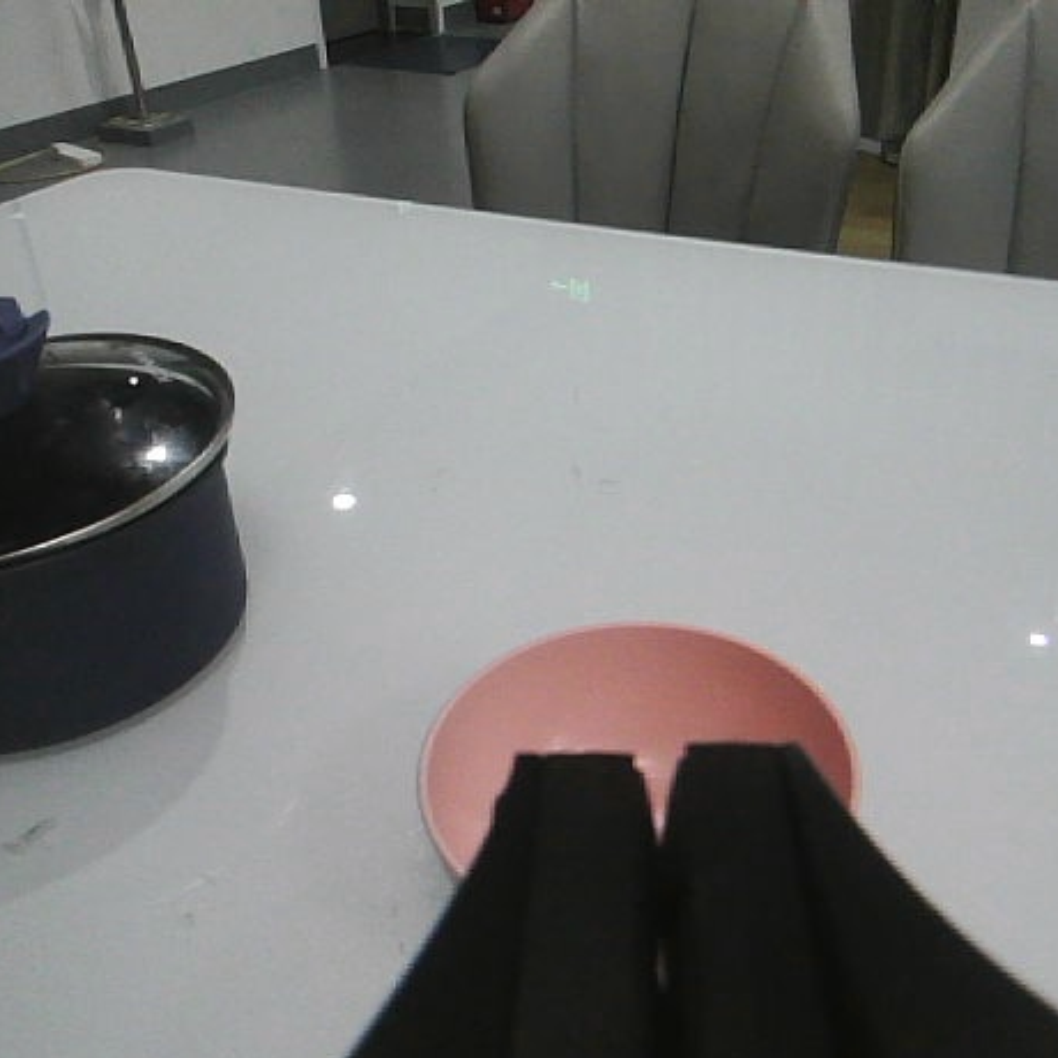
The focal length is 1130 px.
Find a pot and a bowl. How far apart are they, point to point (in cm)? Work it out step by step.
Pot: pixel (74, 569), depth ~ 39.6 cm
Bowl: pixel (642, 691), depth ~ 41.2 cm
Difference across the image ~ 20.2 cm
Depth difference = 41.2 - 39.6 = 1.6 cm
Distance = sqrt(difference across the image**2 + depth difference**2) = sqrt(20.2**2 + 1.6**2) = 20.3 cm
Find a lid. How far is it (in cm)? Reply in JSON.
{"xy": [120, 424], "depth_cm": 45.5}
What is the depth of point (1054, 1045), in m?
0.067
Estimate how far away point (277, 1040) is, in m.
0.334
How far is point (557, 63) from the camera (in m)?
1.354
